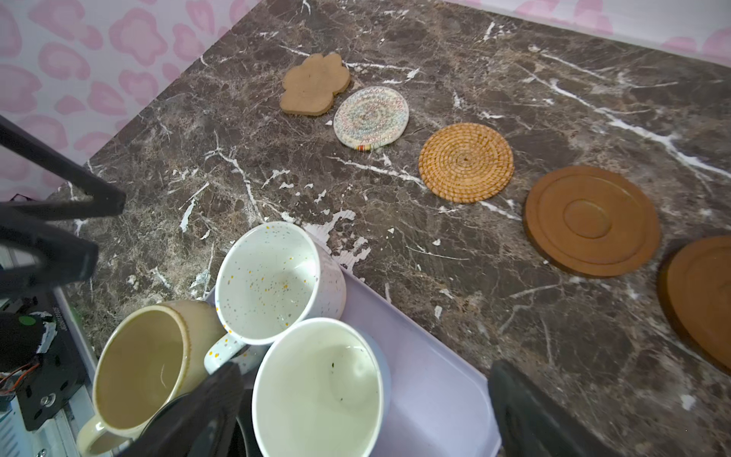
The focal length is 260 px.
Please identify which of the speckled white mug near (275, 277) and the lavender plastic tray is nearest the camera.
The lavender plastic tray

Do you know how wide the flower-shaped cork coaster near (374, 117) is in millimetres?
Approx. 106 millimetres

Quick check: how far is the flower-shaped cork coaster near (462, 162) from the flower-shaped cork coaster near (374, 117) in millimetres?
Approx. 136 millimetres

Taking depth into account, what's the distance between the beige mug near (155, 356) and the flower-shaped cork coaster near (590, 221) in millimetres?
Approx. 440 millimetres

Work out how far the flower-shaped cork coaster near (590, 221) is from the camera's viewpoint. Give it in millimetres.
Approx. 251 millimetres

